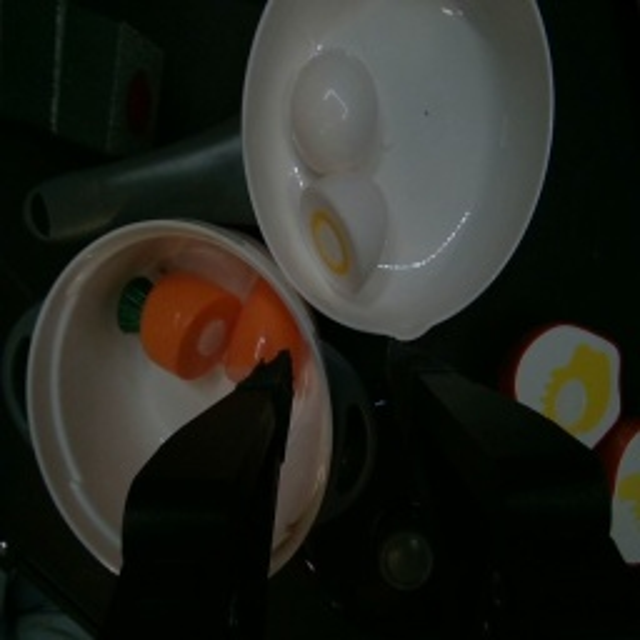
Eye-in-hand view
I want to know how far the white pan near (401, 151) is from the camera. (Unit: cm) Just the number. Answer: 17.4
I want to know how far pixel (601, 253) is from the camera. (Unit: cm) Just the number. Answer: 18.5
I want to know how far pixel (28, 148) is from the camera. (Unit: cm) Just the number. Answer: 19.2
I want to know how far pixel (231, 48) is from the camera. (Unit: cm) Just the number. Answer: 17.8
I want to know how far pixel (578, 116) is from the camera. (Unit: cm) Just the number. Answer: 17.8
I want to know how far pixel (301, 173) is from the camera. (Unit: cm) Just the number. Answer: 17.2
